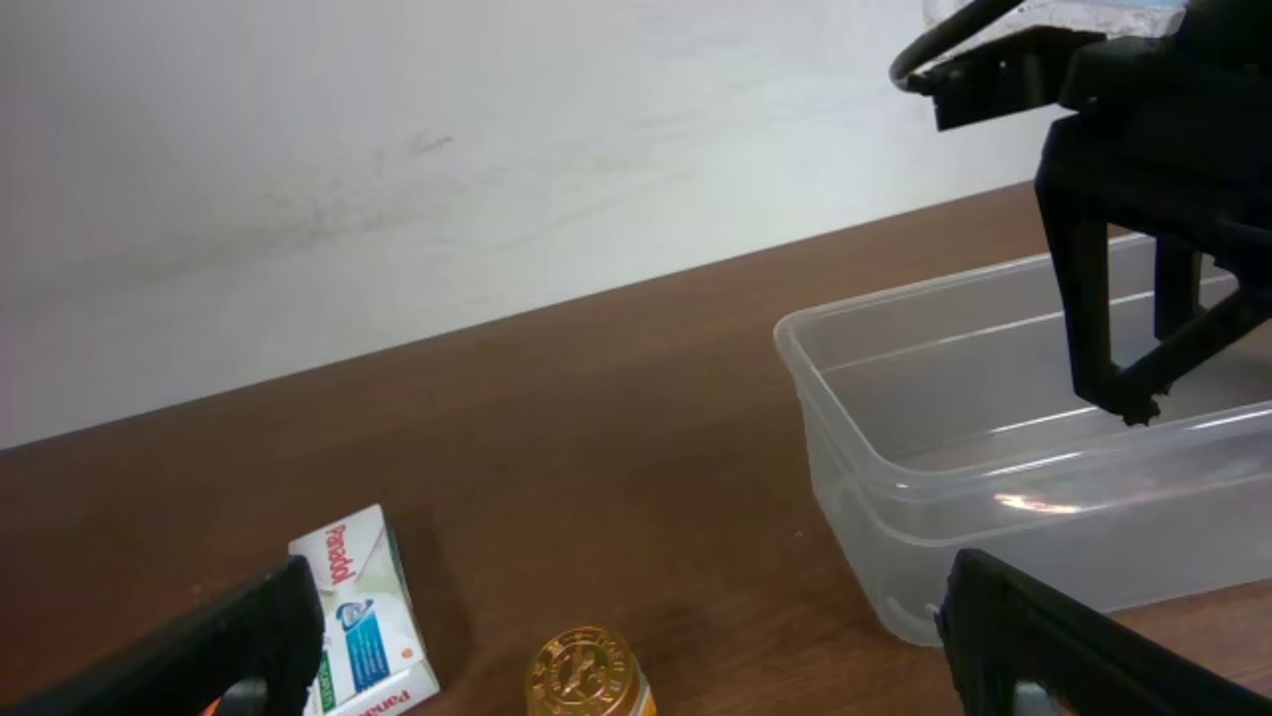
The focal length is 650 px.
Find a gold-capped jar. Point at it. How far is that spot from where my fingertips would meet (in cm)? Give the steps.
Where the fingertips would meet: at (632, 588), depth ≈ 9.5 cm
Gold-capped jar: at (585, 679), depth ≈ 21.9 cm
Forward = object depth - fingertip depth = 21.9 - 9.5 = 12.4 cm
Right of the fingertips ≈ -1.7 cm
Down from the fingertips ≈ 7.5 cm
Total distance = sqrt(forward^2 + right^2 + down^2) = sqrt(12.4^2 + (-1.7)^2 + 7.5^2) = 14.6 cm
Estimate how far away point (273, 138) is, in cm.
52.6
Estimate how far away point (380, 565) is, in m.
0.32
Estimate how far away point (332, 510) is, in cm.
41.6
